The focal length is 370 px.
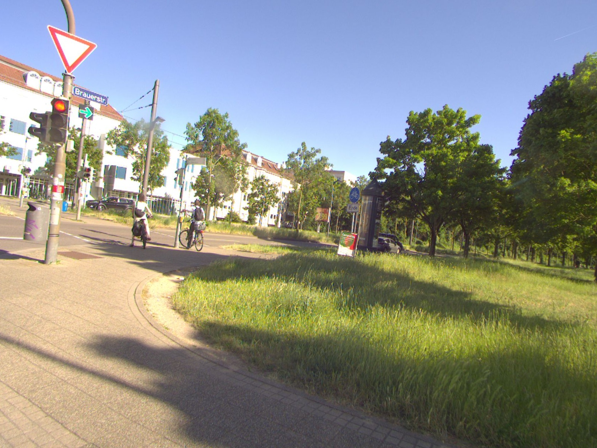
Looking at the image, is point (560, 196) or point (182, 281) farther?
point (560, 196)

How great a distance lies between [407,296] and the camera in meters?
7.55

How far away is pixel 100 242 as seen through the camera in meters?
12.9

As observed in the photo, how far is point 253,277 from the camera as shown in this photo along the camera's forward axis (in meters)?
7.98

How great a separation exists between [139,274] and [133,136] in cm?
2623

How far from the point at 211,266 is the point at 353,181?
3408 cm

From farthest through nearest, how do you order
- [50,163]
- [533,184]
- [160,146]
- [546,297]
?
[50,163] > [160,146] > [533,184] > [546,297]

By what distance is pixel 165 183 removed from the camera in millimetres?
52263

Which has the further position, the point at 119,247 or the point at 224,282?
the point at 119,247

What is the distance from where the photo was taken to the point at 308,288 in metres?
6.58

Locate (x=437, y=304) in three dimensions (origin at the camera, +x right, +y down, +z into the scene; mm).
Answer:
(2905, 1621, 7545)

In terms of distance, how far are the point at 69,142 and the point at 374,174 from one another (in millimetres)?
21174

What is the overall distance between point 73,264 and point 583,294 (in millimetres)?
17805

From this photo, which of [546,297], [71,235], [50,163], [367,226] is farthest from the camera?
[50,163]

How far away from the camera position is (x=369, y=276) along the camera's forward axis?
973 centimetres

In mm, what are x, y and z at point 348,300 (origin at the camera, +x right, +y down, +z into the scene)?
(901, 1316, 6512)

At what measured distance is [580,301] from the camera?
1210cm

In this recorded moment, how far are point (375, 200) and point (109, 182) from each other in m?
35.6

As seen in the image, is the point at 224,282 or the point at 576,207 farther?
the point at 576,207

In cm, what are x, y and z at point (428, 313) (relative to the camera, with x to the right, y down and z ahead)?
(233, 155, 650)

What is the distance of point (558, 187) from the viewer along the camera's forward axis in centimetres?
1380

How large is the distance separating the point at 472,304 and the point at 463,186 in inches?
650

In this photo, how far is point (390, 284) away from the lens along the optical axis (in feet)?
27.4
